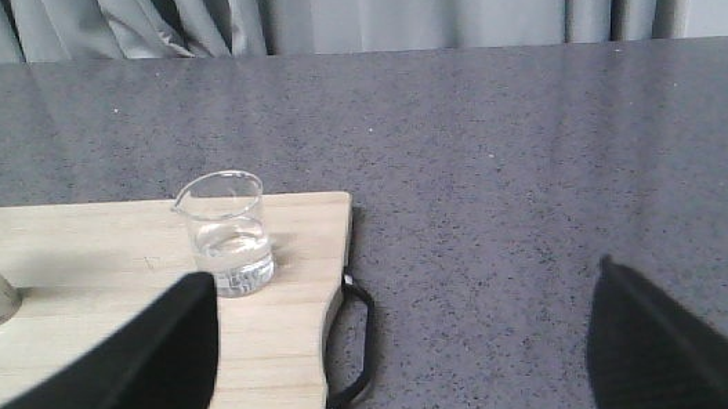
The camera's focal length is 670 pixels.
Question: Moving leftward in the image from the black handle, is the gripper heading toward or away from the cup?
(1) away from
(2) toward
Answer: 2

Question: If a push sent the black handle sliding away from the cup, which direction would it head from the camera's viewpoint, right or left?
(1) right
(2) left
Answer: 1

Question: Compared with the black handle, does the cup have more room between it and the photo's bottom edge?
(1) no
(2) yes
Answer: 2

